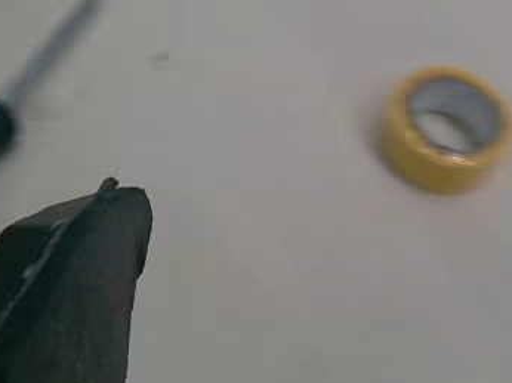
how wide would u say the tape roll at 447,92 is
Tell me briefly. 4.8 centimetres, roughly.
